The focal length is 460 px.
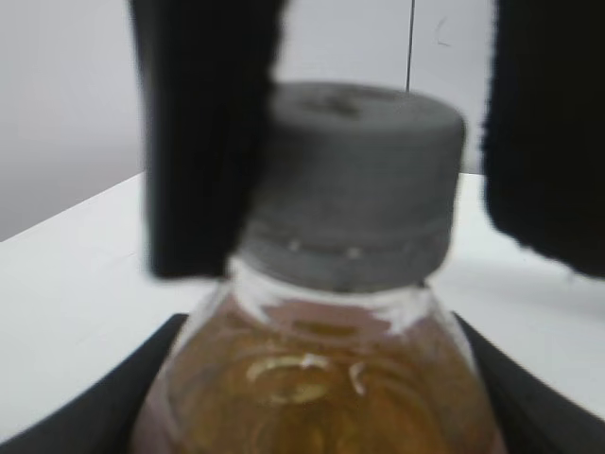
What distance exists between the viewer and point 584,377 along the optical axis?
0.928ft

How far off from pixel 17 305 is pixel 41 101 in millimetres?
309

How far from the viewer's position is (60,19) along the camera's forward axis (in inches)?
22.71

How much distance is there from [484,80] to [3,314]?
55.0cm

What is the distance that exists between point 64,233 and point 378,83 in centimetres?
41.6

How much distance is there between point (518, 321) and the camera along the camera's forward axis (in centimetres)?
33.2

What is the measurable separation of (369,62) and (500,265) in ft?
1.085

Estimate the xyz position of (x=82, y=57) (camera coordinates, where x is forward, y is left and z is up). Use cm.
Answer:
(60.8, 28.5, 20.0)

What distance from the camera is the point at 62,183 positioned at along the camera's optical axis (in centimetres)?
62.1

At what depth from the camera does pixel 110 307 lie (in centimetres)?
36.1

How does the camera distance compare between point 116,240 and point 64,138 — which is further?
point 64,138

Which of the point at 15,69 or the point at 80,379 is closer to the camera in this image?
the point at 80,379

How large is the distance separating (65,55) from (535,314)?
594 mm

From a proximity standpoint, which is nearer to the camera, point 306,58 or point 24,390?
point 24,390

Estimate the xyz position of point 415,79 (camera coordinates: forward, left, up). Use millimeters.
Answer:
(599, -145, 169)

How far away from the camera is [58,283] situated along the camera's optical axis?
39.6 cm

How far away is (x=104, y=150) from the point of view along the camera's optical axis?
663 mm

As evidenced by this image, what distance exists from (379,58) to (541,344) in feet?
1.356

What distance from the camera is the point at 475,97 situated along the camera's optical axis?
0.581 m

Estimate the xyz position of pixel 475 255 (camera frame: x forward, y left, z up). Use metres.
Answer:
(0.411, -0.152, -0.039)

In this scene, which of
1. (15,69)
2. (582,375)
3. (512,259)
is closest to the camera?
(582,375)

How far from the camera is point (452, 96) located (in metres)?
0.590

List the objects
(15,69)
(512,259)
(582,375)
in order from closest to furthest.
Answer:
(582,375)
(512,259)
(15,69)
